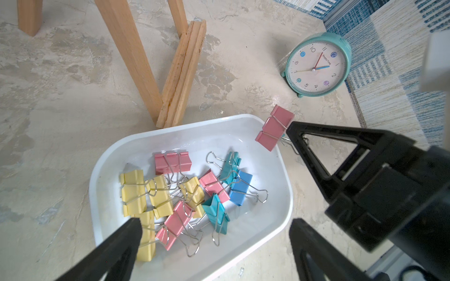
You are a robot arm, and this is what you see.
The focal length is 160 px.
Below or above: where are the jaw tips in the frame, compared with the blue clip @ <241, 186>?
Below.
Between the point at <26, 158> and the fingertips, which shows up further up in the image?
The point at <26, 158>.
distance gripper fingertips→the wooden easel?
Roughly 0.158m.
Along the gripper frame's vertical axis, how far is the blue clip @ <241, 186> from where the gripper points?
Down 0.100m.
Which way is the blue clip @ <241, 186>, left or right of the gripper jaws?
Right.
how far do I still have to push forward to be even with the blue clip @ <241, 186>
Roughly 0.136m.
